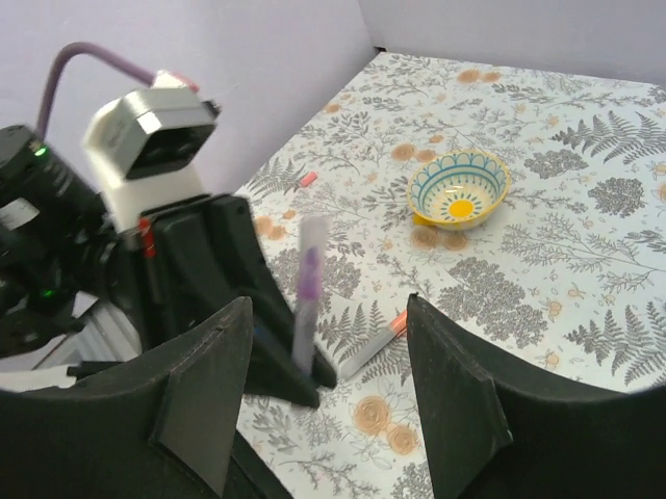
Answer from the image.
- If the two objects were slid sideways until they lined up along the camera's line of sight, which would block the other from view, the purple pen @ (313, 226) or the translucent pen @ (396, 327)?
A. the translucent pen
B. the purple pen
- B
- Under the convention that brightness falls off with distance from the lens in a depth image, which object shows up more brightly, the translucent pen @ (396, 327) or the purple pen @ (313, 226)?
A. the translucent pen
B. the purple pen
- B
